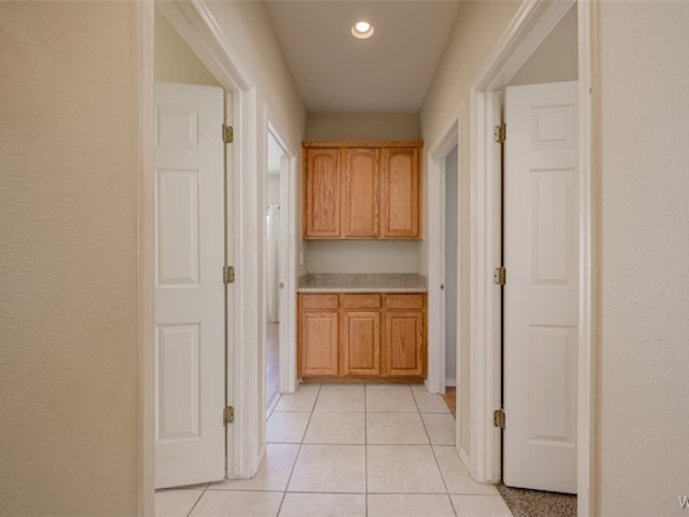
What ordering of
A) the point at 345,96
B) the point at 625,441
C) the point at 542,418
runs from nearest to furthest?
the point at 625,441 → the point at 542,418 → the point at 345,96

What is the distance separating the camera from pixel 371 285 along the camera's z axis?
11.6 ft

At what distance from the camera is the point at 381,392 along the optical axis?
123 inches

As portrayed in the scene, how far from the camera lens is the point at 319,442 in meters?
2.26

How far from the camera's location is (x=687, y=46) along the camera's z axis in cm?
62

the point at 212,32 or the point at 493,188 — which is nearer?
the point at 212,32

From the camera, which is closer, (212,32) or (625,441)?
(625,441)

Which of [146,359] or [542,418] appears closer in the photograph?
[146,359]

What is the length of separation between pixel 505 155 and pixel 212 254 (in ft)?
5.30

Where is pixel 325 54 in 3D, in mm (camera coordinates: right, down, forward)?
(-139, -1594, 2665)

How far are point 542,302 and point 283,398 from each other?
2.25 m

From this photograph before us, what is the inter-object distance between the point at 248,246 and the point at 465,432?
166 cm

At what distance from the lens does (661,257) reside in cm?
68

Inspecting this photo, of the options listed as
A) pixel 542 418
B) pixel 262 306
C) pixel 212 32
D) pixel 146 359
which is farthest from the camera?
pixel 262 306

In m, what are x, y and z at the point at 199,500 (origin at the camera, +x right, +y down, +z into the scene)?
(-0.71, 1.20, 1.72)

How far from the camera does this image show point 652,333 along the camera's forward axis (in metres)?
0.71

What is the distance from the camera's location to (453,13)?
217cm

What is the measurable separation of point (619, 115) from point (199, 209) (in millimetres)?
1743

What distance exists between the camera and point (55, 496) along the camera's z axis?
2.35 ft

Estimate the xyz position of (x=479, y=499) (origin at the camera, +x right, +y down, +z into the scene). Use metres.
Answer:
(0.68, 1.20, 1.68)

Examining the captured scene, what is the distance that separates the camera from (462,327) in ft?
6.64

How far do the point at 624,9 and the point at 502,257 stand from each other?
117 cm

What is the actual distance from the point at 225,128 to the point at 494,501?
7.70ft
